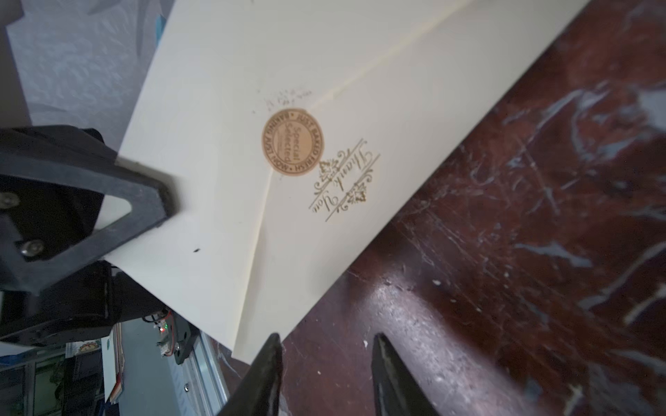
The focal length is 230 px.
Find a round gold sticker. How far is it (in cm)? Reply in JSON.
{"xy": [292, 137], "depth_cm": 9.3}
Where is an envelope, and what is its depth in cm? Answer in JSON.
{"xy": [306, 107], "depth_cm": 8.9}
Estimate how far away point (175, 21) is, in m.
0.09
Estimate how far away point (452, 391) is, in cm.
11.2
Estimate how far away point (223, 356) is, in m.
0.26
